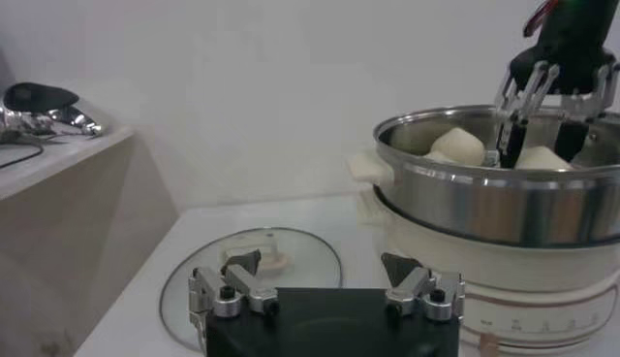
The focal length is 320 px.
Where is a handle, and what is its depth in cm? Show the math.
Position in the image: (371, 170)
Opposite edges: (351, 173), (389, 164)
Size in the image = sqrt((389 - 351)^2 + (173 - 164)^2) = 39 px
True size: about 4.3 cm
Depth = focal length * true size / size in the image = 320 * 4.3 / 39 = 35.3 cm
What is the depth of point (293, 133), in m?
0.696
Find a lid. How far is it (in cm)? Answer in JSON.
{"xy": [300, 262], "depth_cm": 52.5}
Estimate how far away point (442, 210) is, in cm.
30.6
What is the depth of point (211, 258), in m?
0.557
